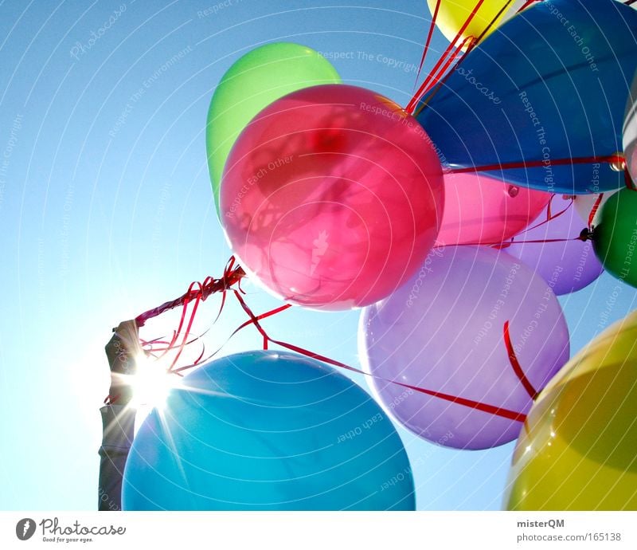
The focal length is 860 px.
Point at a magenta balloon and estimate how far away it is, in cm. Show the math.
Pixel: (332, 198)
Endpoints: (276, 295), (388, 99)
Size in pixels = √((388 - 276)² + (295 - 99)²) = 226 px
True size ≈ 23.7 cm
Distance = focal length × true size / size in pixels = 860 × 23.7 / 226 = 90.2 cm
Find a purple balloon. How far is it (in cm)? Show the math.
Pixel: (464, 345)
Endpoints: (386, 409), (542, 280)
Size in pixels = √((542 - 386)² + (409 - 280)²) = 202 px
True size ≈ 24.1 cm
Distance = focal length × true size / size in pixels = 860 × 24.1 / 202 = 102.6 cm
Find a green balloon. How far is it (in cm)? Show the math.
Pixel: (258, 93)
Endpoints: (207, 151), (306, 47)
Size in pixels = √((306 - 207)² + (151 - 47)²) = 144 px
True size ≈ 18.6 cm
Distance = focal length × true size / size in pixels = 860 × 18.6 / 144 = 111.1 cm
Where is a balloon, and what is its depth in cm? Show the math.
Pixel: (268, 441)
Endpoints: (134, 441), (402, 444)
Size in pixels = √((402 - 134)² + (444 - 441)²) = 268 px
True size ≈ 28.4 cm
Distance = focal length × true size / size in pixels = 860 × 28.4 / 268 = 91.1 cm
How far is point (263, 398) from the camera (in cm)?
92.9
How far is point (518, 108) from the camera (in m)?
0.968
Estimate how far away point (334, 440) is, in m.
0.915
